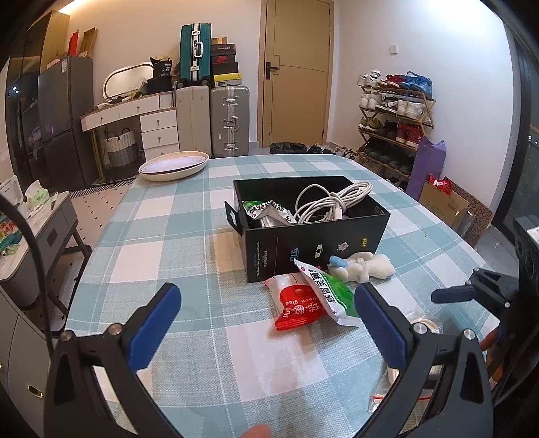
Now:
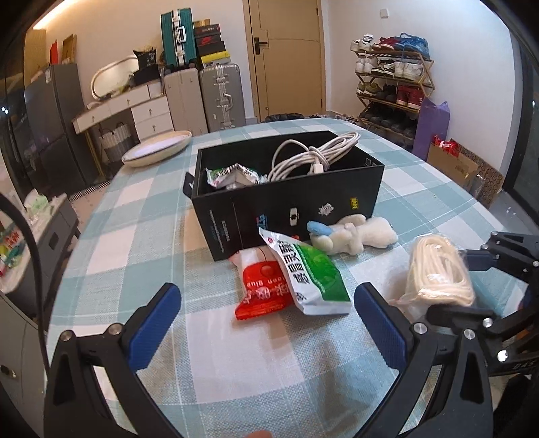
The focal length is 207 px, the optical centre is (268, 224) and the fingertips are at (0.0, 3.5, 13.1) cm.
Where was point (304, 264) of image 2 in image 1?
[330, 289]
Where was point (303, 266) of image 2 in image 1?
[329, 289]
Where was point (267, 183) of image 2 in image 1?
[302, 223]
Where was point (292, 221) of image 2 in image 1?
[316, 254]
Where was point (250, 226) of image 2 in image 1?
[282, 256]
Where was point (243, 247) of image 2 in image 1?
[276, 272]
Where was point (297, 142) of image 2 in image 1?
[320, 187]
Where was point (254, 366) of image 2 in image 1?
[288, 367]
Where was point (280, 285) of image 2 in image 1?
[312, 304]
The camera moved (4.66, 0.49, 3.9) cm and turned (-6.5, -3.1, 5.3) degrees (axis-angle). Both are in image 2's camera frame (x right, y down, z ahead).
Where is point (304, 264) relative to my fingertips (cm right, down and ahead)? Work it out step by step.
In image 1: (330, 289)
Lens distortion: too large to triangulate
Depth ≈ 14.5 cm
Right of the camera = (x - centre x) * depth / focal length = (304 - 268) * 14.5 / 207 = 2.5 cm
Down from the camera = (y - centre y) * depth / focal length = (264 - 224) * 14.5 / 207 = 2.8 cm
Offset = (right, down, depth) - fingertips = (2.5, 2.8, 14.5) - (0.0, 3.5, 13.1) = (2.5, -0.7, 1.4) cm
Would the fingertips close on that exact spot? no
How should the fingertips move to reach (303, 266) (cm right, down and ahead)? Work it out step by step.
In image 1: (329, 289)
Lens distortion: too large to triangulate
Depth ≈ 14.4 cm
Right of the camera = (x - centre x) * depth / focal length = (303 - 268) * 14.4 / 207 = 2.4 cm
Down from the camera = (y - centre y) * depth / focal length = (266 - 224) * 14.4 / 207 = 2.9 cm
Offset = (right, down, depth) - fingertips = (2.4, 2.9, 14.4) - (0.0, 3.5, 13.1) = (2.4, -0.6, 1.3) cm
Would the fingertips close on that exact spot? maybe
